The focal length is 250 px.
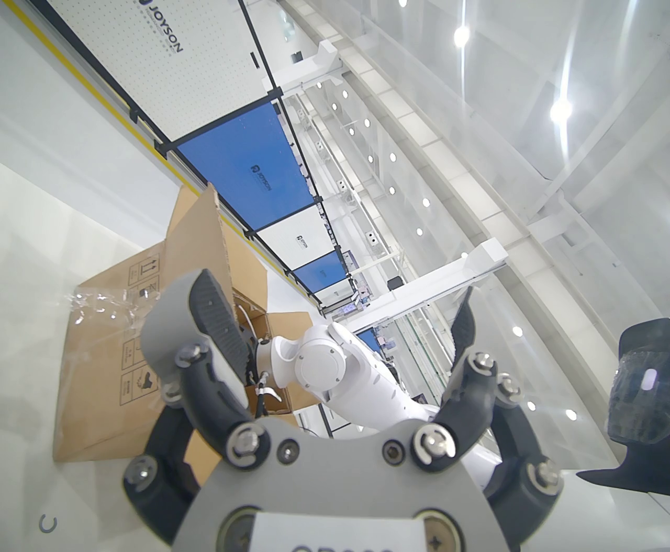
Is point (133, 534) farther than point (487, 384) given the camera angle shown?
Yes

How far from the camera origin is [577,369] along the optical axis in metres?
3.847

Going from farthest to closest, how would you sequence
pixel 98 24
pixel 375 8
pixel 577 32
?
pixel 375 8, pixel 577 32, pixel 98 24

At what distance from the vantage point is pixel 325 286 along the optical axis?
590.2 centimetres

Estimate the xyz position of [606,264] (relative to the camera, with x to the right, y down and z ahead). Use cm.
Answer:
(368.9, -16.6, 322.7)

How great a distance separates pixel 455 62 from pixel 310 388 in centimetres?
538.2

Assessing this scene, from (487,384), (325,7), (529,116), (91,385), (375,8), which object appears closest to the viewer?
(487,384)

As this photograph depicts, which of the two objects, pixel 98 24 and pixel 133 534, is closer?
pixel 133 534

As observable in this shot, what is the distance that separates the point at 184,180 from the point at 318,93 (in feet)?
21.697

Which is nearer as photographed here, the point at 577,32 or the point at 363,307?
the point at 577,32

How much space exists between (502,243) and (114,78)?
5.124m

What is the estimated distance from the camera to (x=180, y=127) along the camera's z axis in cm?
204.0

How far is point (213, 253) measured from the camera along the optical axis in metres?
0.252

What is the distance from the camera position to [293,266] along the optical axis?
4.771 m

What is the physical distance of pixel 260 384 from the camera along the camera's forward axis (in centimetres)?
36.6

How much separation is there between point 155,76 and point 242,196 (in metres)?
1.356

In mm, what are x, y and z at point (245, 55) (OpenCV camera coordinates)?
(-725, -1658, 1777)

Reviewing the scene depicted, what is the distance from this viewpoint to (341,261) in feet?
16.843

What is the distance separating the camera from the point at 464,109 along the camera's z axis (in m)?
4.161

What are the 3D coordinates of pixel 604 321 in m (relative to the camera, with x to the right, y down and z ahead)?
(4.044, 0.696, 3.552)

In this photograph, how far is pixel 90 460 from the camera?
0.246 metres

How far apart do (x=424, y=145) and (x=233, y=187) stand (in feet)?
13.144

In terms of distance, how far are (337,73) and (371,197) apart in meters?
3.125
